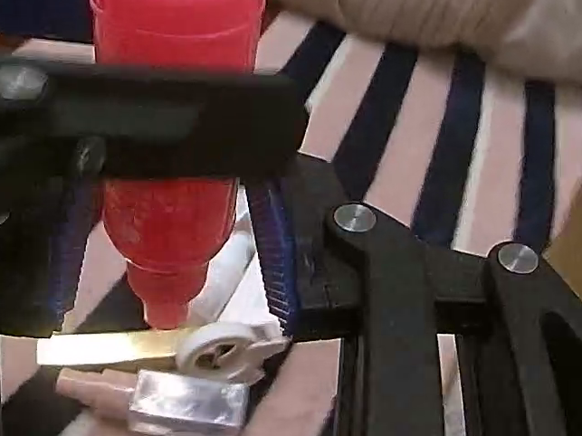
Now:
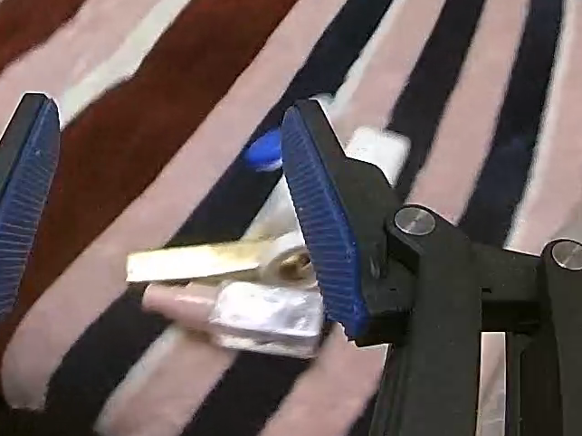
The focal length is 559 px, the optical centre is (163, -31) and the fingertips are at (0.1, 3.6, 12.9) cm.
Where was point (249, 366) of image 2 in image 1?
out of view
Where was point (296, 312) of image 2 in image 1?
[216, 403]
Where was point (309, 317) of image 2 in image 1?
[230, 410]
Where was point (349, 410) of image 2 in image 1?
out of view
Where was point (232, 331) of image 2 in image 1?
[149, 418]
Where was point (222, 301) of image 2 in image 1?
[139, 389]
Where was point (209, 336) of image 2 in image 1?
[125, 423]
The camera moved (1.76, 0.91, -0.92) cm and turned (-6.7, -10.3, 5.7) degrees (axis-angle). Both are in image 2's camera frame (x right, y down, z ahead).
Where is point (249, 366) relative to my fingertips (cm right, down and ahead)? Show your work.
Match in image 1: out of view, so can't triangulate
Depth by eye: about 21.8 cm
Right of the camera: about 4.1 cm
Down from the camera: about 19.2 cm
Offset = (right, down, depth) - fingertips = (4.1, 19.2, 21.8) - (0.1, 3.6, 12.9) = (4.0, 15.6, 8.9) cm
Would closing now pinch that exact spot? no
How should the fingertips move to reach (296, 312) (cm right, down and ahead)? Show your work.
Match in image 1: (216, 403)
Lens distortion: noticeable, but triangulation still works here
With the camera's turn undone = (216, 403) rotated by (6.7, 10.3, -5.7) degrees = (351, 309)
Parallax in x = 351 - 296 = 55 px
Pixels from centre = 351 - 163 = 188 px
Depth = (focal length * move right - pixels from centre * move ahead) / parallax = (559 * 1.76 - 188 * (-0.92)) / 55 = (983.84 - (-172.96)) / 55 = 1156.8 / 55 = 21.0 cm
Right of the camera: about 6.0 cm
Down from the camera: about 15.3 cm
Offset = (right, down, depth) - fingertips = (6.0, 15.3, 21.0) - (0.1, 3.6, 12.9) = (5.9, 11.7, 8.1) cm
Would closing now pinch that exact spot? no
